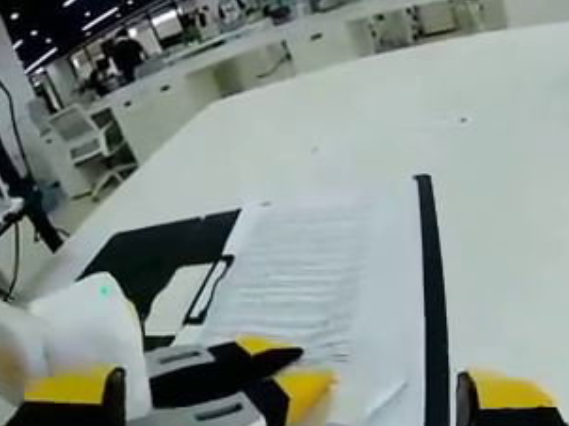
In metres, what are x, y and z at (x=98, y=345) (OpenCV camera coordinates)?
(-0.074, 0.054, 0.141)

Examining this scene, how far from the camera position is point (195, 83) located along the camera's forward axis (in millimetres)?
2707

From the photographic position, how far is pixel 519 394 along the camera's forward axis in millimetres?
124

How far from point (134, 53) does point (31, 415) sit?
4994 mm

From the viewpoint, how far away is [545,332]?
0.711 ft

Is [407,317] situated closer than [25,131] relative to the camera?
Yes

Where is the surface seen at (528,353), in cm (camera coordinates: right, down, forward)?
(15.8, 9.2, 21.1)

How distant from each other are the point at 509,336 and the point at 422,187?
0.213 m

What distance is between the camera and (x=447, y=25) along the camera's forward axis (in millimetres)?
4157

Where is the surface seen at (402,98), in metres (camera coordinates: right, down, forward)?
(0.209, -0.201, 0.664)

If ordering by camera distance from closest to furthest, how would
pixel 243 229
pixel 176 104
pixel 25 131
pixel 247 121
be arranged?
pixel 243 229 → pixel 247 121 → pixel 176 104 → pixel 25 131

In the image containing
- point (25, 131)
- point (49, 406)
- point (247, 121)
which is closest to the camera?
point (49, 406)

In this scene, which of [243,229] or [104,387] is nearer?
[104,387]

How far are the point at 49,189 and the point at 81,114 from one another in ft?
3.831

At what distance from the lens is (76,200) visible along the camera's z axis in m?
3.345

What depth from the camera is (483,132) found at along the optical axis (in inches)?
18.40

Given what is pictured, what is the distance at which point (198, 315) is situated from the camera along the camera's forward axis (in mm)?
352

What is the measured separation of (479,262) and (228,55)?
2645 millimetres

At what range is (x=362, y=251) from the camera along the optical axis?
0.351 meters

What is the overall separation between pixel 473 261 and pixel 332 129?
1.341ft

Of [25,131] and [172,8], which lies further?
[172,8]

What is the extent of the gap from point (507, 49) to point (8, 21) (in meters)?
5.725

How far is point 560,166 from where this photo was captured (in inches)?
13.72
